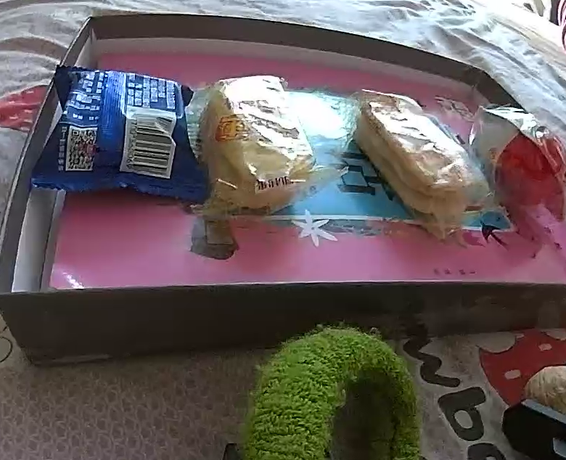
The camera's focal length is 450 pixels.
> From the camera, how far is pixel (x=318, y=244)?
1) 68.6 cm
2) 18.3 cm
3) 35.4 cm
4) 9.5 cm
2)
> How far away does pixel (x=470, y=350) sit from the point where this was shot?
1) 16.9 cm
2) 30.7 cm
1)
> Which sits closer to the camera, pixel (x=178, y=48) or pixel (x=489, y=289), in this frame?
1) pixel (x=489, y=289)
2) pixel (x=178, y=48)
1)
